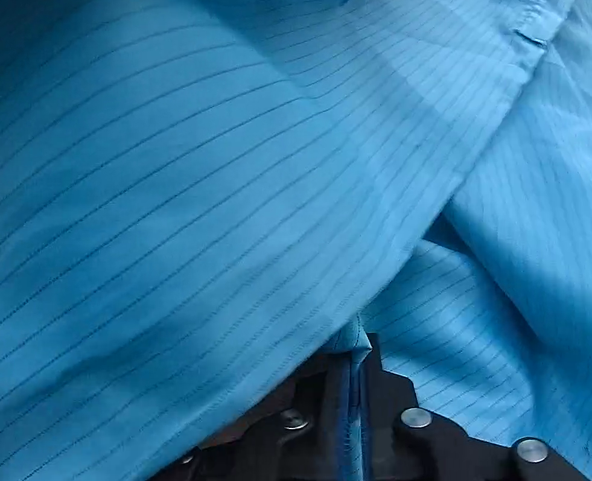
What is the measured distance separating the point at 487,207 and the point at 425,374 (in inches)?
2.29

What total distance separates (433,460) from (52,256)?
0.075 m

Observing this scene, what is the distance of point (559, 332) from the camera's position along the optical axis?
0.331 ft

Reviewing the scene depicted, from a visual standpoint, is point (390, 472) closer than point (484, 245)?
Yes

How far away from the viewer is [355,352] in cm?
9.7

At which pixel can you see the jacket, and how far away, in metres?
(240, 139), 0.068 metres

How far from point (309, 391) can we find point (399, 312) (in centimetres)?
3.9

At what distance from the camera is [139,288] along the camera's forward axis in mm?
58

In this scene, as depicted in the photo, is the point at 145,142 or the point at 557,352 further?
the point at 557,352

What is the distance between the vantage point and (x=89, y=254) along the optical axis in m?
0.054

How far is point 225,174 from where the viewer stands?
6.6 cm

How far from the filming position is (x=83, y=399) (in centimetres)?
5.4

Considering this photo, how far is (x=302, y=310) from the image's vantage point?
2.98 inches

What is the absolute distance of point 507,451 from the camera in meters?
0.059

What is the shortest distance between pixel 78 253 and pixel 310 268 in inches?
1.78

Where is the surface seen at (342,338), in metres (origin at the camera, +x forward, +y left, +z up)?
(0.094, -0.012, -0.025)

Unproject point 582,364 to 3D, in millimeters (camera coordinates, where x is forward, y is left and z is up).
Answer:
(97, -100, -45)
